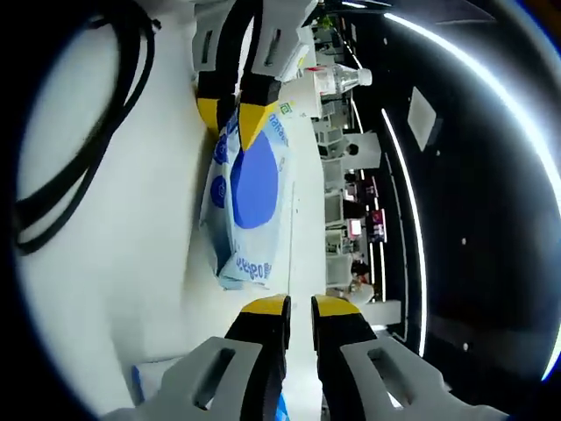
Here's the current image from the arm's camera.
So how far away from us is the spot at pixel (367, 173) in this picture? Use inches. 189.7
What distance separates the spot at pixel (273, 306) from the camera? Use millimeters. 91
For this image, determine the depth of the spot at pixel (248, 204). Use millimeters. 171
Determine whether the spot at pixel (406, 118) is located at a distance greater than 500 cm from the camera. no
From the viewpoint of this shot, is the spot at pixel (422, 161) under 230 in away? yes
